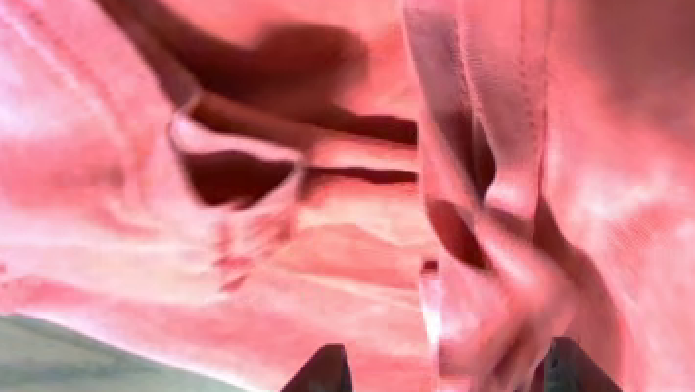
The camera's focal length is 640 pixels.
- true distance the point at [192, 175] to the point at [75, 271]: 0.06 metres.
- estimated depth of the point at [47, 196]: 0.17 metres.
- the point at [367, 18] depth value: 0.14 metres.
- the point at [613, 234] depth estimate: 0.13 metres.
